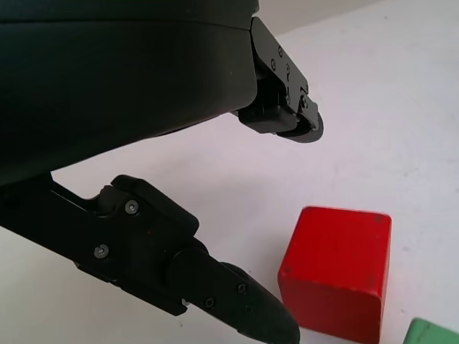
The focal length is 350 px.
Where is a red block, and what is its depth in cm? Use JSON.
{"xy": [335, 273], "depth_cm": 16.4}
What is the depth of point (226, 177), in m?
0.323
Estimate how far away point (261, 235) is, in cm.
26.2
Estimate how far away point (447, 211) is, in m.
0.233
